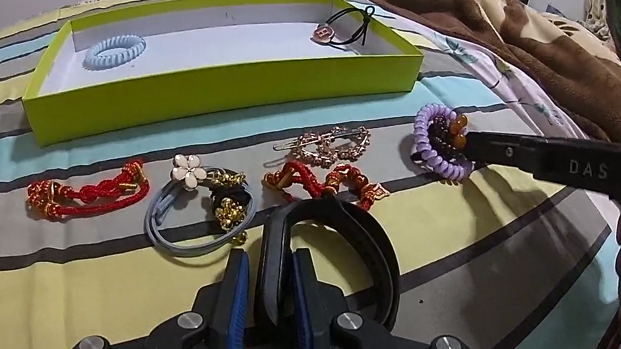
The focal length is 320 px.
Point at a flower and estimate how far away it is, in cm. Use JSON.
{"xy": [187, 170], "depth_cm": 14.6}
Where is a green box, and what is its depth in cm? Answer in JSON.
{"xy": [237, 25], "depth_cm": 30.1}
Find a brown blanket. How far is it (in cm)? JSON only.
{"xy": [492, 13], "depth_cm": 61.4}
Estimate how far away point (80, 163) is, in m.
0.159
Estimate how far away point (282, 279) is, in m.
0.111
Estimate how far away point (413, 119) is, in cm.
21.6
